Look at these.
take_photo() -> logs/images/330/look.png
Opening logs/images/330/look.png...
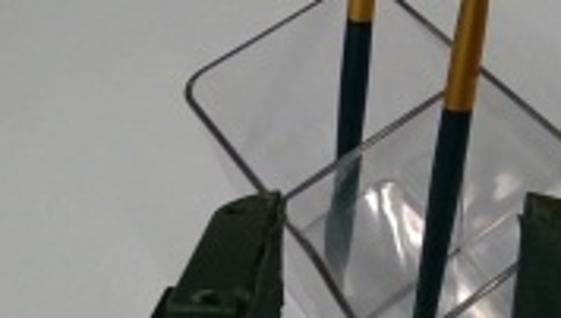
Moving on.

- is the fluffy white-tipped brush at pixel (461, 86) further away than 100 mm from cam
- Yes.
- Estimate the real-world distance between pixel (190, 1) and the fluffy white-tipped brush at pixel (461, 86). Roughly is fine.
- 227 mm.
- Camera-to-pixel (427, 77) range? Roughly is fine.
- 186 mm.
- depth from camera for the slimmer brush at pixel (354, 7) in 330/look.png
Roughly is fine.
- 184 mm.
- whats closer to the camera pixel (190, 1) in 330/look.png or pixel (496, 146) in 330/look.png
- Pixel (496, 146) in 330/look.png.
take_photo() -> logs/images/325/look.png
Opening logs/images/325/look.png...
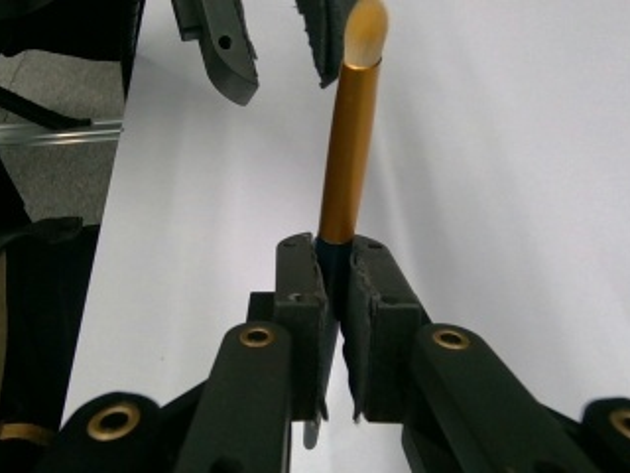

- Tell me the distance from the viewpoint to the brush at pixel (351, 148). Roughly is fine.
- 79 mm.
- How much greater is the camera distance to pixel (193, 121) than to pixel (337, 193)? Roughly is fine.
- 215 mm.
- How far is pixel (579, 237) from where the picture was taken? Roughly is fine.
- 243 mm.
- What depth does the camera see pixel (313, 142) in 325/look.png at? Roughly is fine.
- 285 mm.
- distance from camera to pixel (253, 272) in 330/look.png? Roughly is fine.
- 79 mm.
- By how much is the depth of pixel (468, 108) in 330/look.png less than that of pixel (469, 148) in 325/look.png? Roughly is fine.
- 117 mm.
